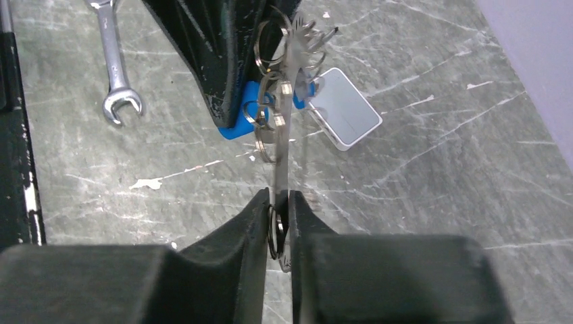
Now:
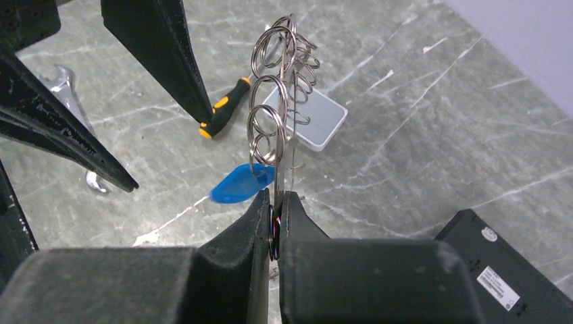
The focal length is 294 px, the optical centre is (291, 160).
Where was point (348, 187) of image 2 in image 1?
[360, 194]
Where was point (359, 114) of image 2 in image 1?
[390, 127]
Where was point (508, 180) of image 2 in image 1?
[511, 233]
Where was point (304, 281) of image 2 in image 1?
on the gripper
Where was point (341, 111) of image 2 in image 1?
[376, 119]
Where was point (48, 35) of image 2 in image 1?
moved
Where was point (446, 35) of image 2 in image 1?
[492, 79]
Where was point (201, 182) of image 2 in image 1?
[218, 145]
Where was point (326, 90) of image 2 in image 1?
[366, 94]
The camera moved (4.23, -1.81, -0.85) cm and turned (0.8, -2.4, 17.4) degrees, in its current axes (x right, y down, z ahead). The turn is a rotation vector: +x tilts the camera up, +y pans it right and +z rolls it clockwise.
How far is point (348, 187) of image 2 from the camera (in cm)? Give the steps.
Same point in image 1: (360, 194)
Lens distortion: small
Without the rotation = (360, 194) rotated by (-0.8, 2.4, -17.4) degrees = (381, 174)
Parallax in x = 381 - 348 = 33 px
Pixels from centre = 381 - 291 = 90 px
Depth = (focal length * move right - pixels from centre * move ahead) / parallax = (294 * 4.23 - 90 * (-0.85)) / 33 = (1243.62 - (-76.5)) / 33 = 1320.12 / 33 = 40.0 cm
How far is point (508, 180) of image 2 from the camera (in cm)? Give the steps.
Same point in image 1: (511, 233)
Lens distortion: small
Without the rotation = (511, 233) rotated by (-0.8, 2.4, -17.4) degrees = (544, 166)
Parallax in x = 544 - 508 = 36 px
Pixels from centre = 544 - 291 = 253 px
Depth = (focal length * move right - pixels from centre * move ahead) / parallax = (294 * 4.23 - 253 * (-0.85)) / 36 = (1243.62 - (-215.05)) / 36 = 1458.67 / 36 = 40.5 cm
